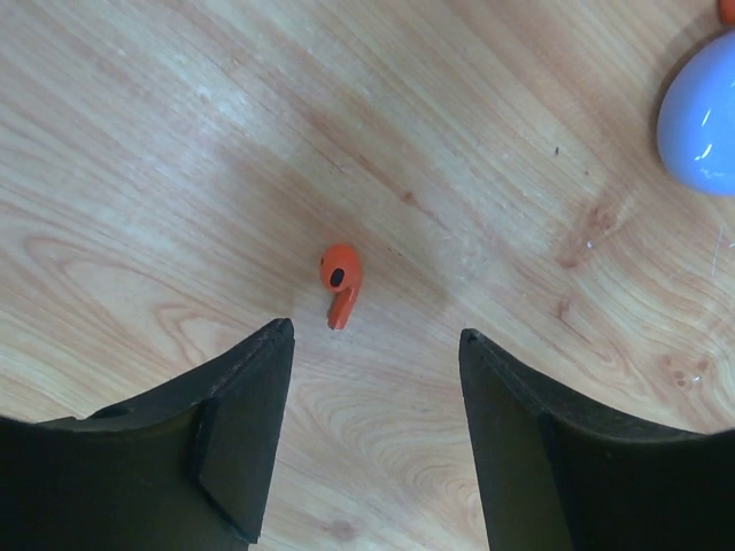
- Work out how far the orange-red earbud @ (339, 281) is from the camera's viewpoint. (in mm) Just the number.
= 151
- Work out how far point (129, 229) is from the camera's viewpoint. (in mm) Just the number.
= 140
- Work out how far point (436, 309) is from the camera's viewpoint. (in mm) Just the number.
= 165
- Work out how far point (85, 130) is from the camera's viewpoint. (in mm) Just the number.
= 127
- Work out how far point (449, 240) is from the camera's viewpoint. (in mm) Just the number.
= 155
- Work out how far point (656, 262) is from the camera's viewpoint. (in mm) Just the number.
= 169
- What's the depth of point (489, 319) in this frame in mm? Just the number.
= 170
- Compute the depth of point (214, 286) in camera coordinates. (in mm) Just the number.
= 151
